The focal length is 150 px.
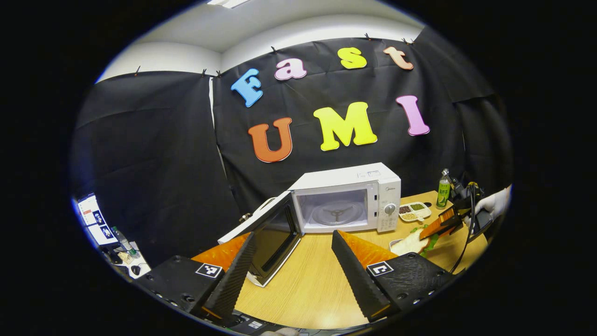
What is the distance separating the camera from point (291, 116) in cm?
85.2

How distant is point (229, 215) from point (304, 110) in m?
0.946

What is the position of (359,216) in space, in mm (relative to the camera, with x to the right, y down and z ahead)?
(252, 209, 531)

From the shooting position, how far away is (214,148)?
0.908 m

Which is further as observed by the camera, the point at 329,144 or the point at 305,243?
the point at 329,144

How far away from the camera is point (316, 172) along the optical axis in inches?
28.62

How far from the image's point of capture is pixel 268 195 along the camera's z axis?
950mm

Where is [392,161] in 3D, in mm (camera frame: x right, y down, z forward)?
(552, -58, 726)

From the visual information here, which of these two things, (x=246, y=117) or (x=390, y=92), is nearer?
(x=390, y=92)

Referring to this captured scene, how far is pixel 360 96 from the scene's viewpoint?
0.721 m

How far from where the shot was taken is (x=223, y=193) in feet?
3.071

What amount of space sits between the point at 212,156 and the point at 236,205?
0.434 metres

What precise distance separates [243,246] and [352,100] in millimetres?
914

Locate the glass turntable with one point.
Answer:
(337, 213)

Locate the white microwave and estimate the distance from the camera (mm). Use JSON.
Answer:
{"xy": [348, 199], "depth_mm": 645}

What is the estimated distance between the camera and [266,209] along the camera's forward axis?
401 mm

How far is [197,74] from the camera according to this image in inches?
28.51

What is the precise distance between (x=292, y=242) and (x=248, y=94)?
1.035 m

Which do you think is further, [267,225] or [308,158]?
[308,158]
